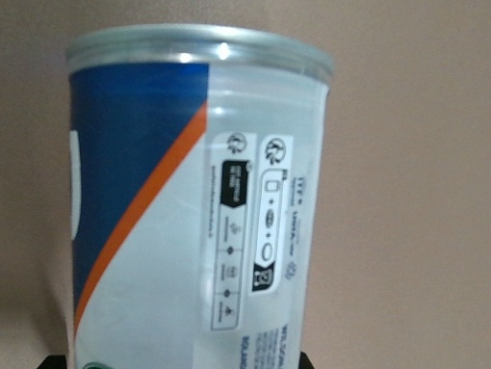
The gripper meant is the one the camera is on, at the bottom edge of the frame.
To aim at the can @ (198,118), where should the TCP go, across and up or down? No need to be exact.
right 1 cm and up 9 cm

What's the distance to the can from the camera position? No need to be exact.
8 cm

